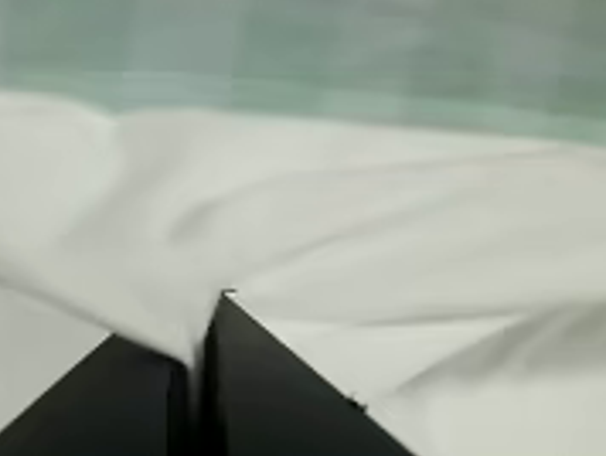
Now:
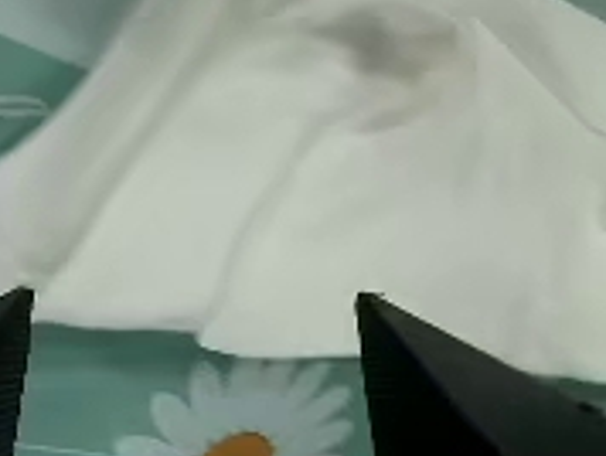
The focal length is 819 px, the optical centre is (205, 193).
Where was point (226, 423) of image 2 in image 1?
out of view
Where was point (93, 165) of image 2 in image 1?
out of view
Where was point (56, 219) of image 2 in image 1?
out of view
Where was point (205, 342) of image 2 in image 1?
out of view
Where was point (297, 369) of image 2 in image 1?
out of view
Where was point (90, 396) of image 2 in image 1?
out of view
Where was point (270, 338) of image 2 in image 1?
out of view
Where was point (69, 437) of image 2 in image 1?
out of view
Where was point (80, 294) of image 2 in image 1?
out of view
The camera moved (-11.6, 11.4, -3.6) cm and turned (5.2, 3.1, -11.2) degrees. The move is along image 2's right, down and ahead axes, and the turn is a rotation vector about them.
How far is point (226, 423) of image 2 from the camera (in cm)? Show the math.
Same point in image 1: out of view, so can't triangulate
Depth ≈ 33.3 cm
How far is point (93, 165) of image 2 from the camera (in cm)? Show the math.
Same point in image 1: out of view, so can't triangulate
Depth ≈ 27.3 cm
